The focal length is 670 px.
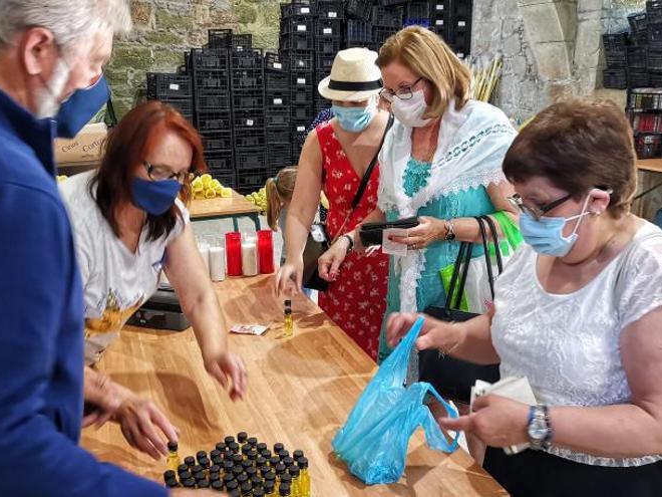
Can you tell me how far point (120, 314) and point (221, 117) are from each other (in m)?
6.70

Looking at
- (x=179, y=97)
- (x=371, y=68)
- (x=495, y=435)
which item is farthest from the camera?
(x=179, y=97)

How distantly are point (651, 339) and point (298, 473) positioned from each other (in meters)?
0.75

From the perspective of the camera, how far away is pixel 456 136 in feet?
7.47

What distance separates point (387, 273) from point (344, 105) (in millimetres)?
669

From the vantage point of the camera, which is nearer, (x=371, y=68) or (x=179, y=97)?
(x=371, y=68)

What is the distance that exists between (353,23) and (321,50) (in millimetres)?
556

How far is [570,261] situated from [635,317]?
0.73ft

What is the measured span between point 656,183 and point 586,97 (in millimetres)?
5585

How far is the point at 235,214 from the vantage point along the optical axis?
15.5ft

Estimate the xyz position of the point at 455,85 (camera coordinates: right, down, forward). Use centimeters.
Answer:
(42, -55, 228)

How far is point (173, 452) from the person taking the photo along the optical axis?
1472mm

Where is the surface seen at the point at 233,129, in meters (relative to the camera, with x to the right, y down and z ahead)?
(-1.21, -1.48, 8.33)

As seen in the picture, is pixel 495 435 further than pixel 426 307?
No

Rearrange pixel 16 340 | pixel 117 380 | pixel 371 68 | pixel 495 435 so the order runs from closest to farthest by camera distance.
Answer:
pixel 16 340
pixel 495 435
pixel 117 380
pixel 371 68

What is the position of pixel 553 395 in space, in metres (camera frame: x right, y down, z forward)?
(0.48, 0.32, 1.47)

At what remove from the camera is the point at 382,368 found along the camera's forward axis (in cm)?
155

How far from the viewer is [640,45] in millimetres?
6387

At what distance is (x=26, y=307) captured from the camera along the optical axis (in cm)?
75

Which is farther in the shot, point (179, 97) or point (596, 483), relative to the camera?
point (179, 97)

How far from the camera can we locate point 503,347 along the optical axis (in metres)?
1.62

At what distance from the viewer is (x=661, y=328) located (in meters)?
1.29

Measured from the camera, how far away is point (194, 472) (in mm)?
1416
